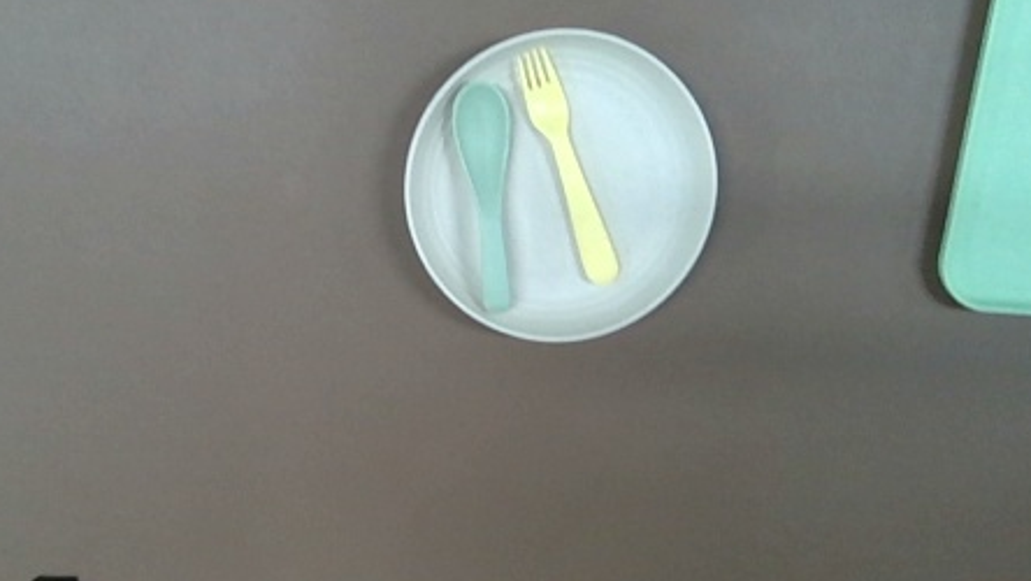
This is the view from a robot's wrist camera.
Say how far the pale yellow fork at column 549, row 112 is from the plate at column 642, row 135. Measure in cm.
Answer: 6.0 cm
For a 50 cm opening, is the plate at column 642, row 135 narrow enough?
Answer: yes
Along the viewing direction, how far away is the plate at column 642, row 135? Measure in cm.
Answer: 55.8 cm
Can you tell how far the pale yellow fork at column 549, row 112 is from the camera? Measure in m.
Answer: 0.553 m
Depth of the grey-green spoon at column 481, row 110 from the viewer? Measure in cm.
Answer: 54.8 cm
